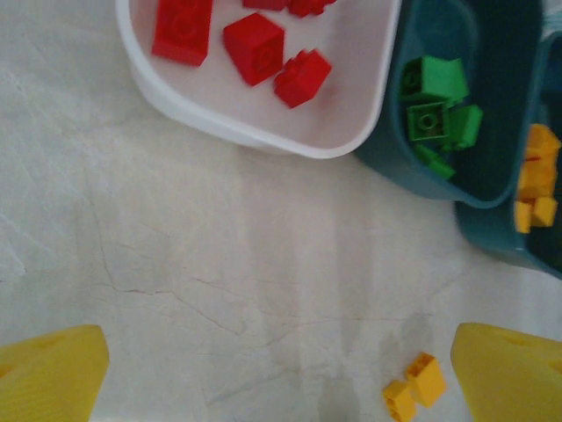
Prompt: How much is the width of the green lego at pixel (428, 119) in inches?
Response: Maybe 1.4 inches.

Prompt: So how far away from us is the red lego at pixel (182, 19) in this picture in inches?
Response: It's roughly 8.2 inches from the lens.

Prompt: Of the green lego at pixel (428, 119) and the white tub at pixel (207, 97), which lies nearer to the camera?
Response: The white tub sits closer.

